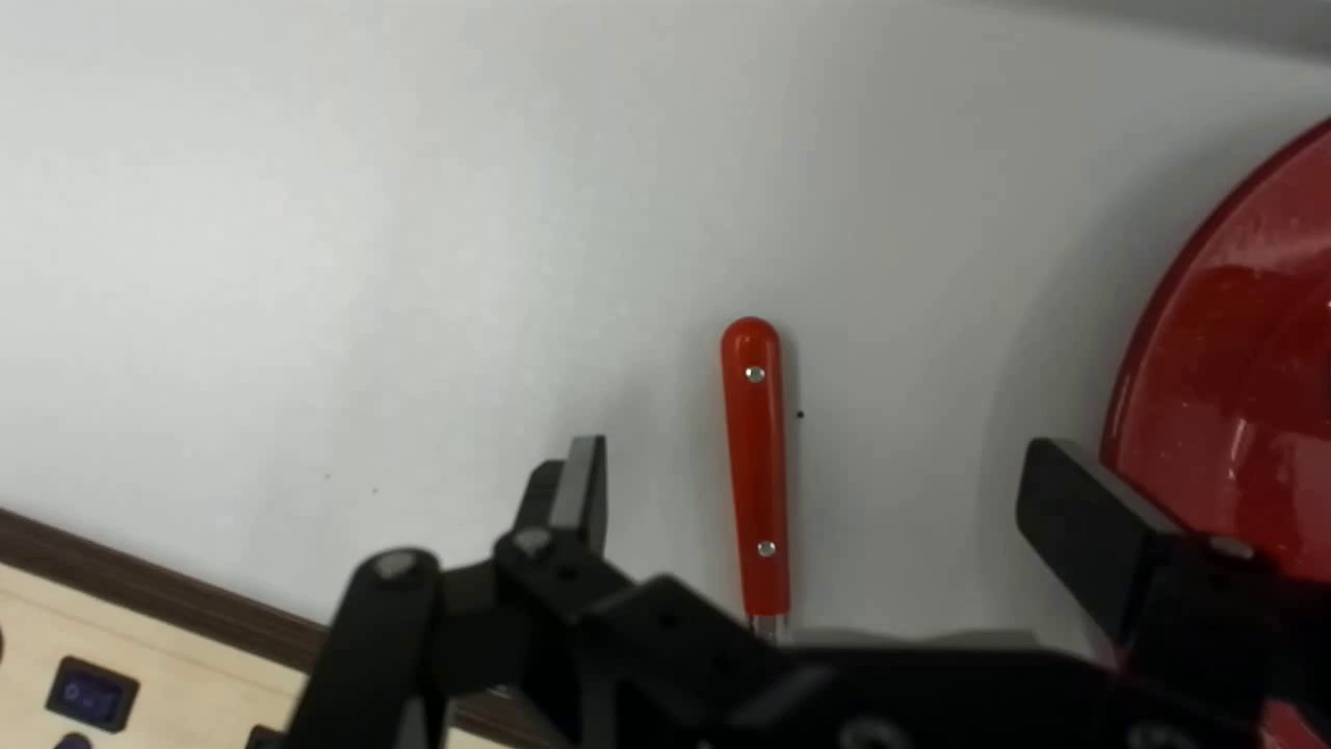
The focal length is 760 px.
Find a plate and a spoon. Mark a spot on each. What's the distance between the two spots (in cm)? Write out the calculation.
Plate: pixel (1237, 386), depth ~ 21.4 cm
Spoon: pixel (759, 469), depth ~ 22.0 cm
Offset across the image ~ 13.6 cm
Depth offset = 22.0 - 21.4 = 0.6 cm
Distance = sqrt(offset across the image**2 + depth offset**2) = sqrt(13.6**2 + 0.6**2) = 13.6 cm
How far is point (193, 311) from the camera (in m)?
0.234
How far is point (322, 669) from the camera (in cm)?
8.8
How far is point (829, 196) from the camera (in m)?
0.233
